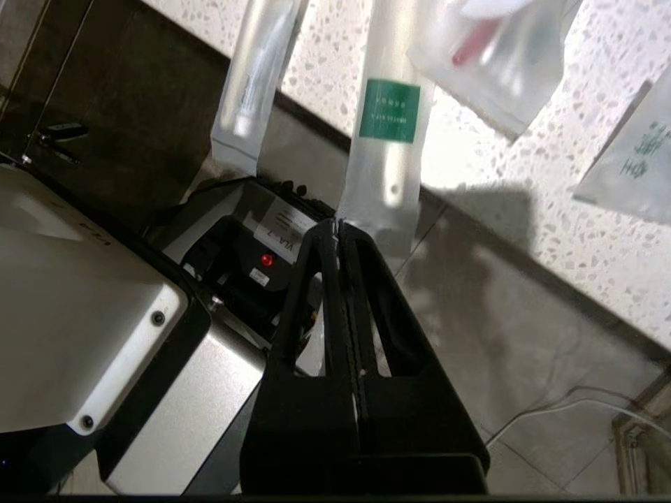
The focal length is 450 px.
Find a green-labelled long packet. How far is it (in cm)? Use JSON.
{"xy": [388, 126], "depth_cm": 22.7}
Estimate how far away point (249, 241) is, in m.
0.932
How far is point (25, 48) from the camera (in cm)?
61.3
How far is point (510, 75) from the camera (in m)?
0.206
